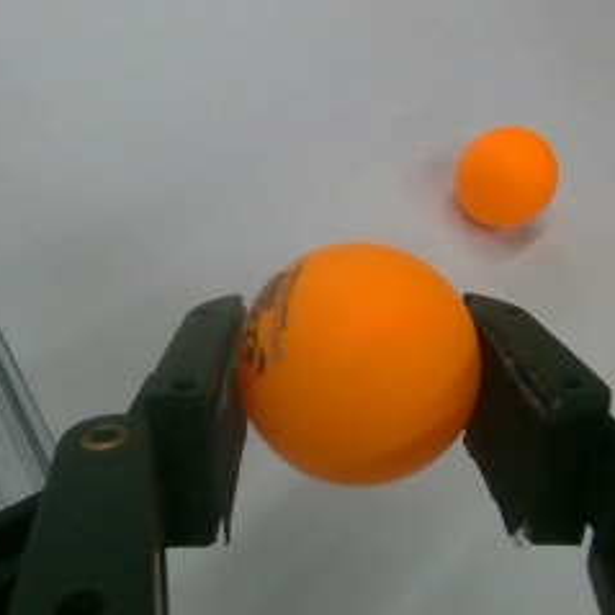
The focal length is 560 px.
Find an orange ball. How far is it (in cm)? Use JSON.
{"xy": [361, 348], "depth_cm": 7.6}
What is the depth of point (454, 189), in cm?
24.7
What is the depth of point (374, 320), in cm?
7.7
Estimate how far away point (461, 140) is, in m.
0.267
